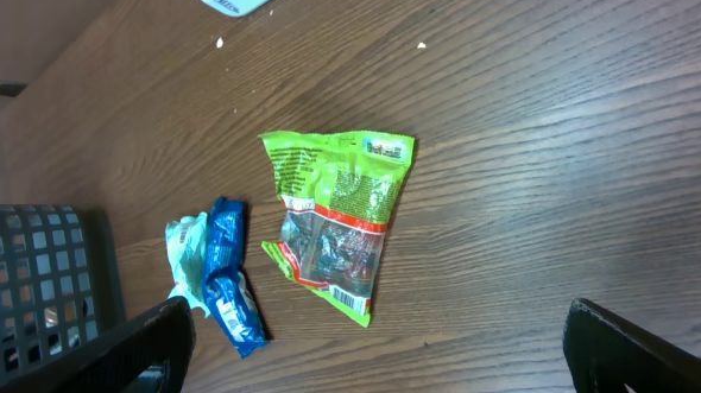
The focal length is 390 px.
What distance is the blue packet from the robot's fingertips?
~40.3cm
